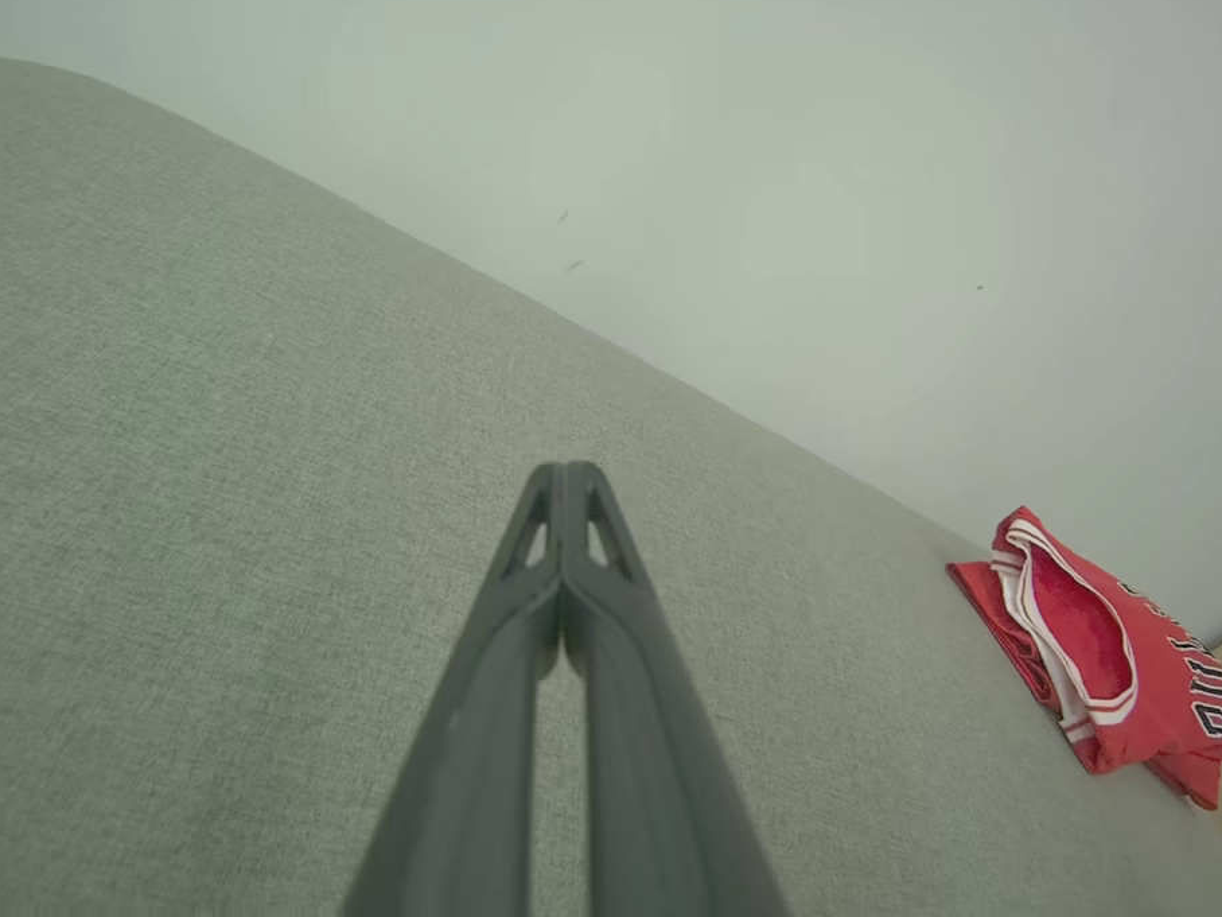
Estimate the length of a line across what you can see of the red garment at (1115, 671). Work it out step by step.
Physical size ≈ 25.2 cm
Edges: (999, 531), (1217, 793)
Size in the image = √((1217 - 999)² + (793 - 531)²) = 341 px
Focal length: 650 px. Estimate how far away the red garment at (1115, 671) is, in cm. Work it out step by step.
Distance = focal length · physical size / size in the image = 650 · 25.2 / 341 = 48.0 cm
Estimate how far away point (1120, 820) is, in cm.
38.2
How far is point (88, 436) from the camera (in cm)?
20.0
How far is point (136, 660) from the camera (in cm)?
16.8
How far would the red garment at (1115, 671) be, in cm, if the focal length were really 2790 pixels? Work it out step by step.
Distance = focal length · physical size / size in the image = 2790 · 25.2 / 341 = 206.2 cm
